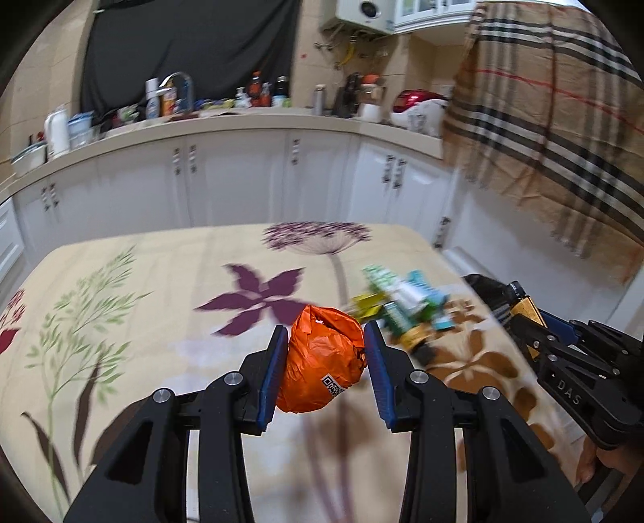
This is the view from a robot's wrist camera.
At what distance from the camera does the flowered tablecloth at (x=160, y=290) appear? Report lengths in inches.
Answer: 9.5
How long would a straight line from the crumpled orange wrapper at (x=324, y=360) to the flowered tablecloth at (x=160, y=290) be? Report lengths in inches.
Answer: 9.3
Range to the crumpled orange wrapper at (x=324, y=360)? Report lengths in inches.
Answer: 4.1
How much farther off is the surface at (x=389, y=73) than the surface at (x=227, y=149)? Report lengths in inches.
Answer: 10.6
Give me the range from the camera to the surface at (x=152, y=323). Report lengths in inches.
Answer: 8.0
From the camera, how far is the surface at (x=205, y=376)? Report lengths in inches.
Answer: 6.7
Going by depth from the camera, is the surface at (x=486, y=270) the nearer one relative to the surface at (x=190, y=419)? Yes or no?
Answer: No
